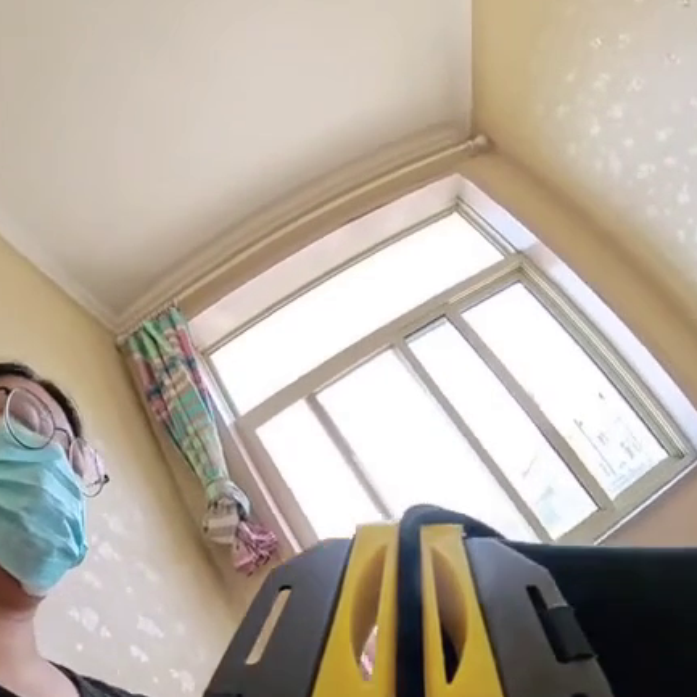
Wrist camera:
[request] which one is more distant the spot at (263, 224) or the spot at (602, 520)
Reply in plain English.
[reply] The spot at (263, 224) sits farther back.
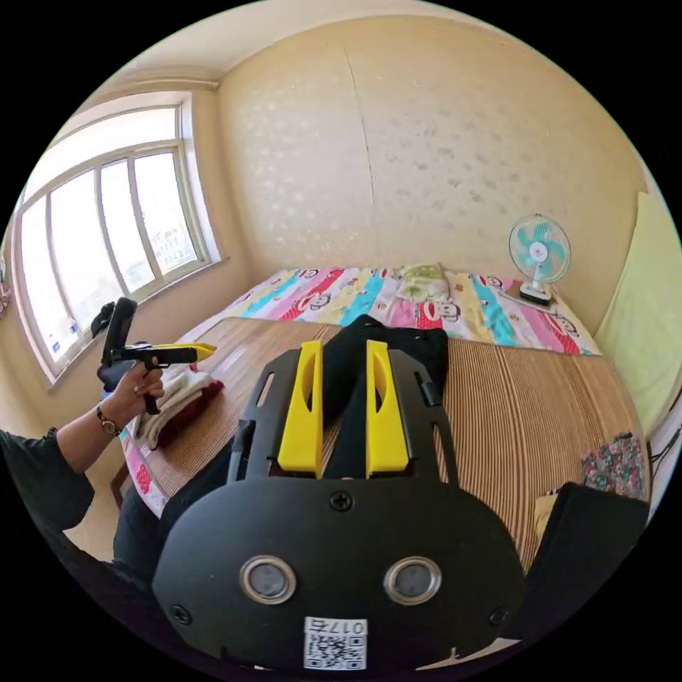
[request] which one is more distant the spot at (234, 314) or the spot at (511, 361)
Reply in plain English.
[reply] The spot at (234, 314) sits farther back.
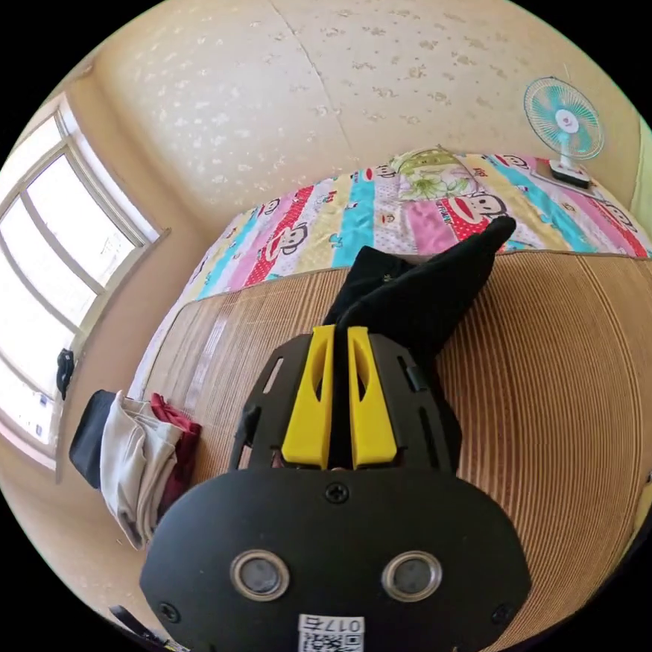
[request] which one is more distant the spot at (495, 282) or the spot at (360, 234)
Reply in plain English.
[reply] The spot at (360, 234) sits farther back.
